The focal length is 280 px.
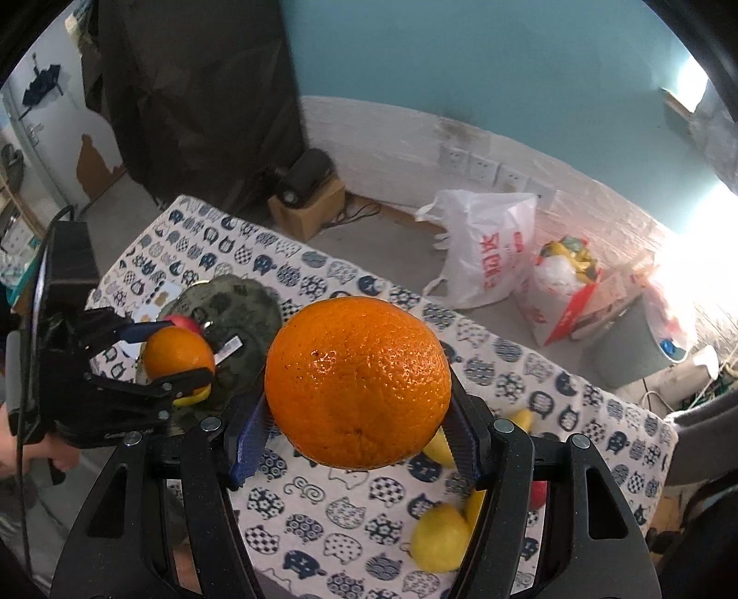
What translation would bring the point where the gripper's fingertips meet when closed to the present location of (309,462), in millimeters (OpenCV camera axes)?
(-53, 145, 145)

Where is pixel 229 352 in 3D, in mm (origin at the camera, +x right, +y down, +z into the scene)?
(-183, 78, 375)

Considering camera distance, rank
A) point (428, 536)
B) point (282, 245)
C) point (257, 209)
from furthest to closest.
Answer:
point (257, 209)
point (282, 245)
point (428, 536)

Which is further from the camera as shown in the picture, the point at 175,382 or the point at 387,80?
the point at 387,80

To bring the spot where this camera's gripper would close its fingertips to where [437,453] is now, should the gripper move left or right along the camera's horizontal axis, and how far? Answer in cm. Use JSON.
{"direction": "right", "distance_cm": 8.6}

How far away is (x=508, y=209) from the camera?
609 millimetres

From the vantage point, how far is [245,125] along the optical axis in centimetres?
69.1

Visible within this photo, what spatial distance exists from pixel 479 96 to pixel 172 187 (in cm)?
89.0

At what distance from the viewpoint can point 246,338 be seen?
386mm

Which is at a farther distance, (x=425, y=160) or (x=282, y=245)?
(x=425, y=160)

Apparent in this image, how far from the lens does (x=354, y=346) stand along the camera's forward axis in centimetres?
8.5

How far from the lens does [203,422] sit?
7.4 centimetres

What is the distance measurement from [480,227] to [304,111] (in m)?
0.71

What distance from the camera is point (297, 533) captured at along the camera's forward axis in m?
0.23

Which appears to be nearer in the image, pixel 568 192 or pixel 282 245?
pixel 282 245

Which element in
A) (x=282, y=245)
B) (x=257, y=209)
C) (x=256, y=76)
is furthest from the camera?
(x=257, y=209)

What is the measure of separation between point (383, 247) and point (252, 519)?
0.85m

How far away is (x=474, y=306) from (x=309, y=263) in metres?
0.53

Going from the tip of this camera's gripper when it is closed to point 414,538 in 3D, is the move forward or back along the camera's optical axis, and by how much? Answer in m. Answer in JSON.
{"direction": "forward", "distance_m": 0.073}

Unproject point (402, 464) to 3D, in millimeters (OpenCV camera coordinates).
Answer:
(52, 187, 279)

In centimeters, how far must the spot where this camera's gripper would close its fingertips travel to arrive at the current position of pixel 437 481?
23.9

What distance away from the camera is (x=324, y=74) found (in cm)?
67.0

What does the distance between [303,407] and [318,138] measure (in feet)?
3.36

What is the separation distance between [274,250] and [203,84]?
541mm

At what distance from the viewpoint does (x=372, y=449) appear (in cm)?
8.0

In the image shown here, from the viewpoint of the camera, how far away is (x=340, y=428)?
0.263 ft

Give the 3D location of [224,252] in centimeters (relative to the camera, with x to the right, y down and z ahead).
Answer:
(-24.0, -8.3, 47.4)
